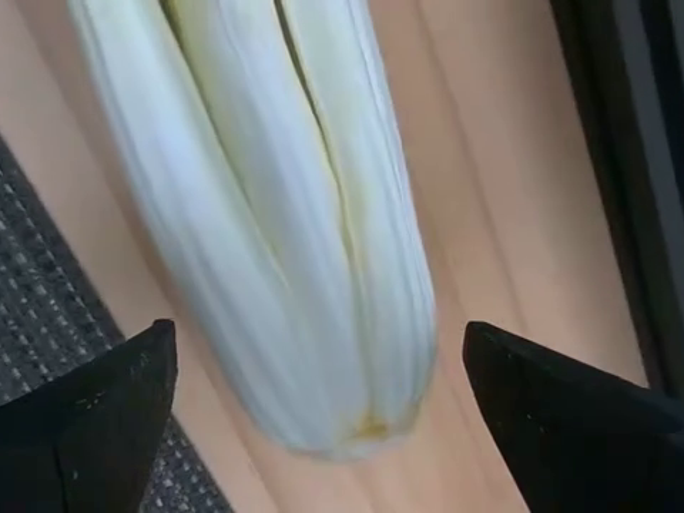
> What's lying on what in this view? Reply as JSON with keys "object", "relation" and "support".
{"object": "pale ribbed vegetable", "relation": "on", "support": "light wooden surface"}
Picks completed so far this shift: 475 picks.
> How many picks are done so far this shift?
475 picks are done so far this shift.
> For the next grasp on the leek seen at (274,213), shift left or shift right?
left
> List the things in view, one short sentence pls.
I can see a pale ribbed vegetable, a light wooden surface, a dark woven material, a dark straight-edged object and two black gripper fingers.
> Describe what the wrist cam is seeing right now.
A pale, ribbed vegetable that looks like the base of a celery bunch lies on a light wooden surface, between two black gripper fingers. A dark woven material shows at the lower left, and a dark straight-edged object runs along the right side.
